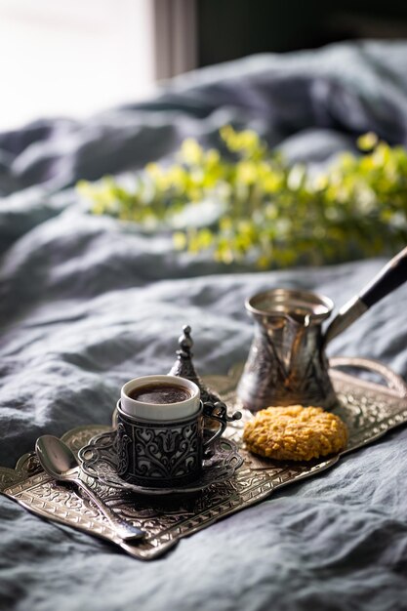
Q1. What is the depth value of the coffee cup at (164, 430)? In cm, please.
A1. Its depth is about 88 centimetres.

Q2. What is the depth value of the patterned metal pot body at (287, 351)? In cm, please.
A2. Its depth is about 103 centimetres.

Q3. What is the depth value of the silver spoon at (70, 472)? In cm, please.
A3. Its depth is about 91 centimetres.

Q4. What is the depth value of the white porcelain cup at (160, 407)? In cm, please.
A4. Its depth is about 88 centimetres.

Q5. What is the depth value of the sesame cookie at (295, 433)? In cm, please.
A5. Its depth is about 95 centimetres.

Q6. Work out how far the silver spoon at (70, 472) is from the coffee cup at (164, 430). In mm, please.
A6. ~82 millimetres

